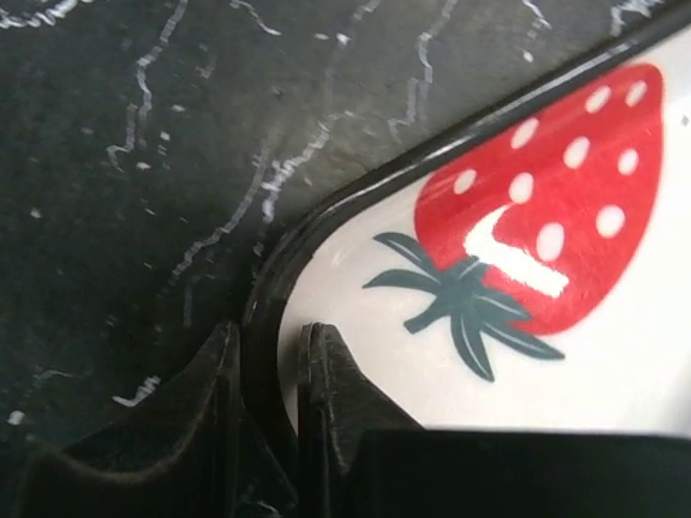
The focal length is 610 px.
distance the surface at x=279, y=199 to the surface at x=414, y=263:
3.8cm.
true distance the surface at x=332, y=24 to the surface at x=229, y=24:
2.6cm.
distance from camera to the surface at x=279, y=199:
15.5cm.
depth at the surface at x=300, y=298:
15.3cm.
